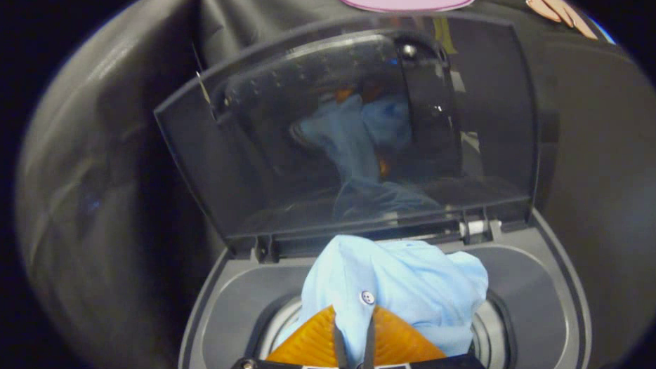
- Say which is nearer to the lens: the spot at pixel column 406, row 332 or the spot at pixel column 294, row 271.
- The spot at pixel column 406, row 332
- The spot at pixel column 296, row 293 is further than the spot at pixel column 495, row 298 by how much in cm? Round it.
- About 9 centimetres
- Check which of the spot at pixel column 440, row 360 and the spot at pixel column 279, row 247 is farther from the camera.
- The spot at pixel column 279, row 247
- Give an estimate of the distance between the spot at pixel column 296, row 293 and the spot at pixel column 440, row 360. I need it in cm. Round it.
- About 24 centimetres
- Find the distance between the spot at pixel column 495, row 298 and the spot at pixel column 294, row 271. I need it in cm. Round it.
- About 24 centimetres
- depth of the spot at pixel column 494, row 290
I need it in cm. Round it.
- About 17 centimetres
